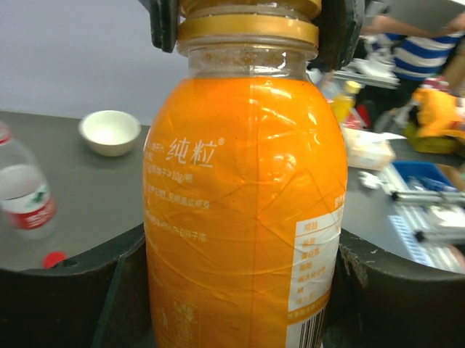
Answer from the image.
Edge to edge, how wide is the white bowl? 119 mm
